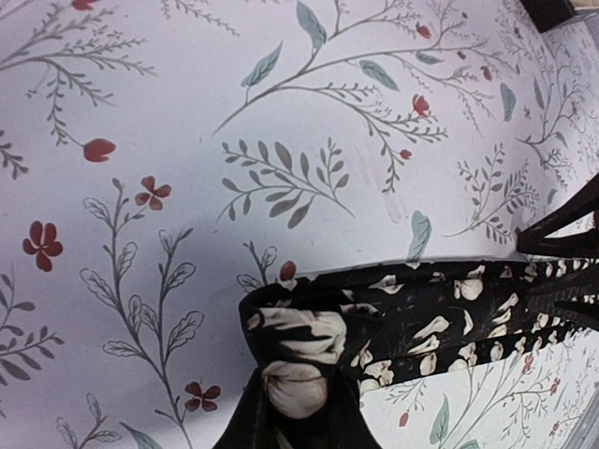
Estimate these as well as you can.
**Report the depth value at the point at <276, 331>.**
The depth is 0.073 metres.

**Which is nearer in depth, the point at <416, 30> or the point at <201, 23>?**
That would be the point at <201, 23>.

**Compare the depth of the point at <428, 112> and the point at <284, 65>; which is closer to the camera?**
That would be the point at <284, 65>.

